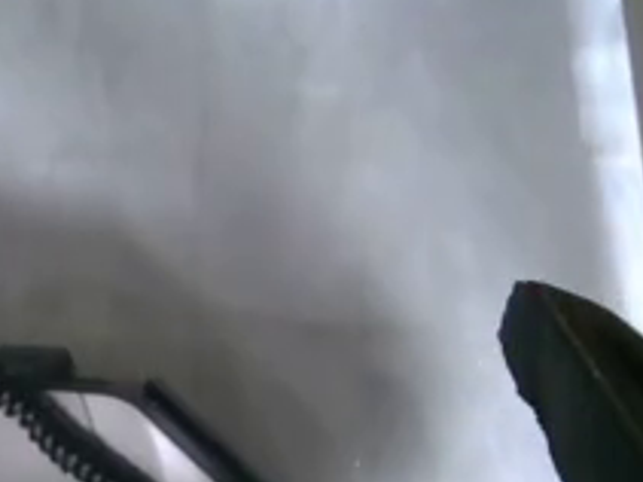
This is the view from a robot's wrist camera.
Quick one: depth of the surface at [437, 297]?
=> 751 mm.
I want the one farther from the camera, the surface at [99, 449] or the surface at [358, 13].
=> The surface at [358, 13].
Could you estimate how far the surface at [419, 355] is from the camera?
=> 753 mm.
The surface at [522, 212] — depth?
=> 747 mm.
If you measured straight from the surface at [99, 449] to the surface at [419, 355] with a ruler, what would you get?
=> 290 mm.
